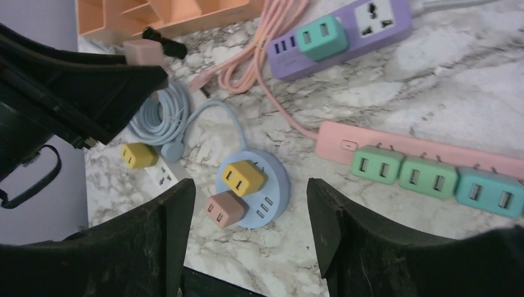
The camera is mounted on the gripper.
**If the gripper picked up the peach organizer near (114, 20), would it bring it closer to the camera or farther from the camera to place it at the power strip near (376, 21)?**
closer

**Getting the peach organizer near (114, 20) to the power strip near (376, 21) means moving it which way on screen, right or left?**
right

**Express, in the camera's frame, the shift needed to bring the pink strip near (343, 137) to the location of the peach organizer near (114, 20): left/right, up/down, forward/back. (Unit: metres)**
0.328 m left, 0.195 m up, 0.128 m forward

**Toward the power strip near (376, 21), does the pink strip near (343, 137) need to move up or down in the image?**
up

